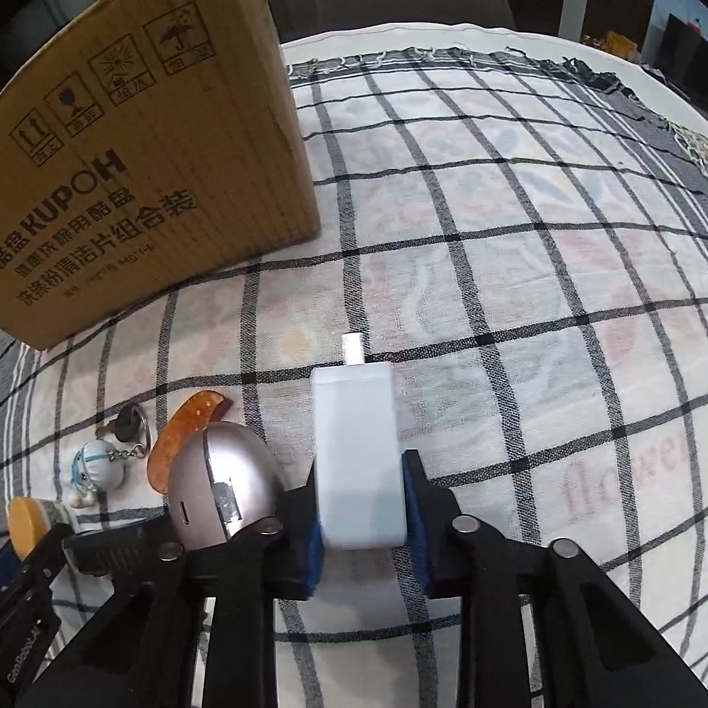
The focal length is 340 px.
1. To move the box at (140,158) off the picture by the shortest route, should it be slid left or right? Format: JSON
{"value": "left"}
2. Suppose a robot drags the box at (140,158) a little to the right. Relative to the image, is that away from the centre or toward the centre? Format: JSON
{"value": "toward the centre"}
